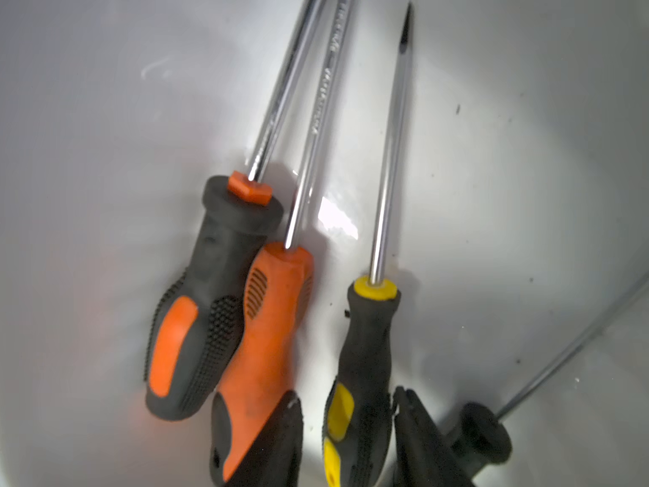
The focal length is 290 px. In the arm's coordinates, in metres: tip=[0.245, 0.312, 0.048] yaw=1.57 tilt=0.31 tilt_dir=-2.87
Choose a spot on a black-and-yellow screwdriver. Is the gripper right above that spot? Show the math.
Black-and-yellow screwdriver: at (365, 352)
Going straight down, the gripper lands at: (348, 393)
Error right in the picture ≈ 0.006 m
Error up in the picture ≈ 0.015 m
Picture right, in the arm's axes = (cos(yaw), sin(yaw)) = (cos(1.57), sin(1.57)) = (0.001, 1.000)
Picture up, in the arm's axes = (-sin(yaw), cos(yaw)) = (-1.000, 0.001)
Move = error right · picture right + error up · picture up = 0.006 · (0.001, 1.000) + 0.015 · (-1.000, 0.001) = (-0.015, 0.006) m
Target = tip + move = (0.245, 0.312) + (-0.015, 0.006) = (0.230, 0.318) m
Length of the move = √((-0.015)² + 0.006²) = 0.016 m
Lined up (within 0.02 m)? 0.016 < 0.02, so yes
